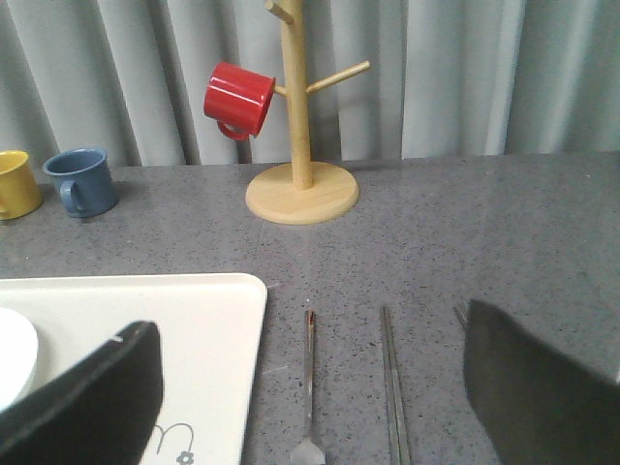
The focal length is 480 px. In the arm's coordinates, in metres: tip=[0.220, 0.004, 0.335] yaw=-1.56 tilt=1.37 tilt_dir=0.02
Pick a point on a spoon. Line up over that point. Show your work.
Spoon: pixel (302, 449)
Spot straight below the gripper: below the picture
Gap right in the picture ~ -0.031 m
Gap up in the picture ~ 0.118 m
Picture right, in the arm's axes = (cos(yaw), sin(yaw)) = (cos(-1.56), sin(-1.56)) = (0.011, -1.000)
Picture up, in the arm's axes = (-sin(yaw), cos(yaw)) = (1.000, 0.011)
Move = gap right * picture right + gap up * picture up = -0.031 * (0.011, -1.000) + 0.118 * (1.000, 0.011) = (0.118, 0.032) m
Target = tip + move = (0.220, 0.004) + (0.118, 0.032) = (0.338, 0.036) m
Length of the move = sqrt(0.118**2 + 0.032**2) = 0.122 m
Lined up before the move (within 0.02 m)? 0.122 >= 0.02, so no
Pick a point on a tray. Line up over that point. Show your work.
Tray: pixel (207, 315)
Spot straight below the gripper: below the picture
Gap right in the picture ~ -0.120 m
Gap up in the picture ~ 0.253 m
Picture right, in the arm's axes = (cos(yaw), sin(yaw)) = (cos(-1.56), sin(-1.56)) = (0.011, -1.000)
Picture up, in the arm's axes = (-sin(yaw), cos(yaw)) = (1.000, 0.011)
Move = gap right * picture right + gap up * picture up = -0.120 * (0.011, -1.000) + 0.253 * (1.000, 0.011) = (0.252, 0.123) m
Target = tip + move = (0.220, 0.004) + (0.252, 0.123) = (0.472, 0.127) m
Length of the move = sqrt(0.252**2 + 0.123**2) = 0.280 m
Lined up before the move (within 0.02 m)? 0.280 >= 0.02, so no
